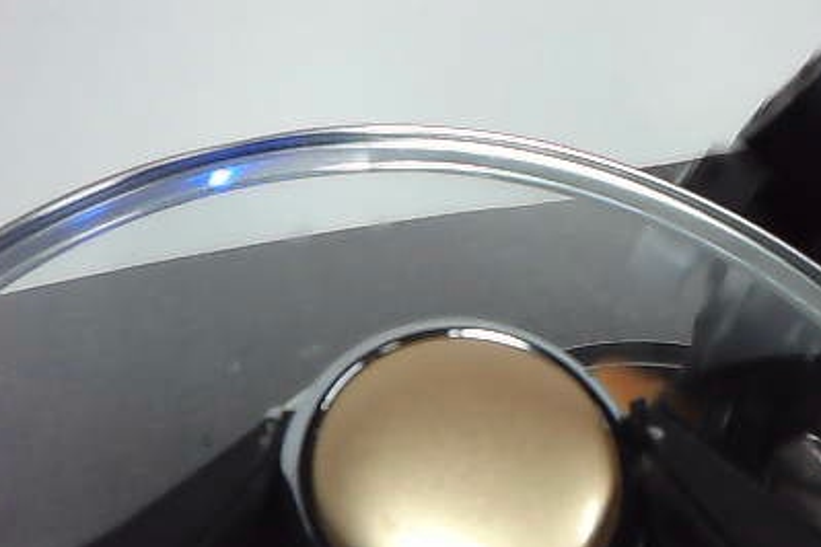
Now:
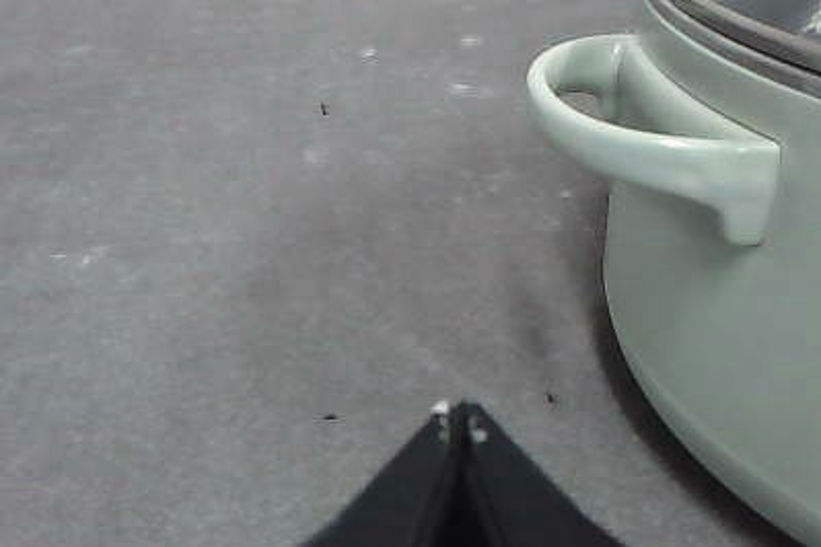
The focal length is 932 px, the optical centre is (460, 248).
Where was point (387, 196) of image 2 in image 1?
hidden
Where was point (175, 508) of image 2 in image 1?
out of view
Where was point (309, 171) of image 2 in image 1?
hidden
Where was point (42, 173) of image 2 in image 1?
out of view
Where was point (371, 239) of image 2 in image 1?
out of view
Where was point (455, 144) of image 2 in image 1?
hidden
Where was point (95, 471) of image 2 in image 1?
out of view
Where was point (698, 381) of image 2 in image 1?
out of view
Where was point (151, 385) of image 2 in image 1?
out of view
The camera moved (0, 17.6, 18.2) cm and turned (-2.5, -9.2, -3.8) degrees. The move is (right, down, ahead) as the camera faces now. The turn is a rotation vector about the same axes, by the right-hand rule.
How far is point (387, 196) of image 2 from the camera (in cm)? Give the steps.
Same point in image 1: hidden, so can't triangulate
Depth by eye ≈ 42.9 cm
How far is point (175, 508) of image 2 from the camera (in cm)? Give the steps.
Same point in image 1: out of view, so can't triangulate
Depth by eye ≈ 28.2 cm
